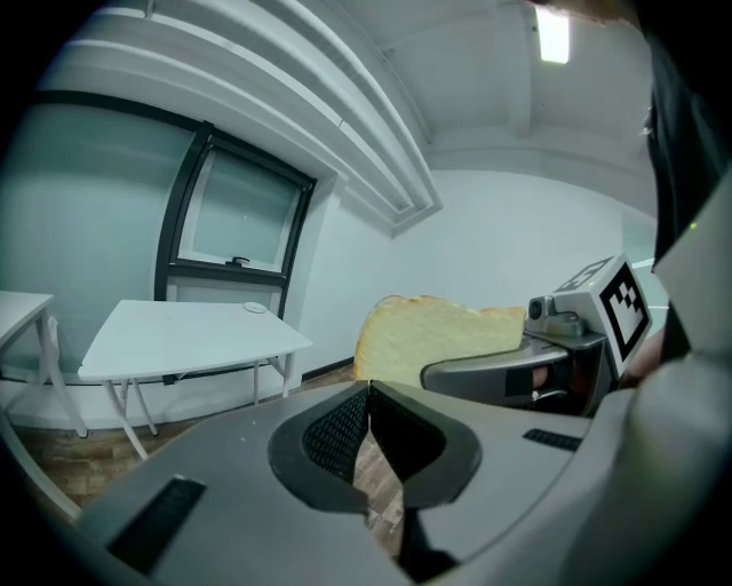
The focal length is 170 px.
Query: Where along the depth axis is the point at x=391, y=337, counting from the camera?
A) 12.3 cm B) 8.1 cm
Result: A) 12.3 cm
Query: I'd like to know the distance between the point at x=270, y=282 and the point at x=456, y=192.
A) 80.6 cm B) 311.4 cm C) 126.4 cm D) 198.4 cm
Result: D) 198.4 cm
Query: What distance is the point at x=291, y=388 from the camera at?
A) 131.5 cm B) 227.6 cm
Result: A) 131.5 cm
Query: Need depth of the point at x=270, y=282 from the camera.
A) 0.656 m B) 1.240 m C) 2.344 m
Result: B) 1.240 m
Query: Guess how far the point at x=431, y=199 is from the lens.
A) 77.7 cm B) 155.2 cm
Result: B) 155.2 cm
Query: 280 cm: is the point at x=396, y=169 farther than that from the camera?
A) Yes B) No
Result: B) No
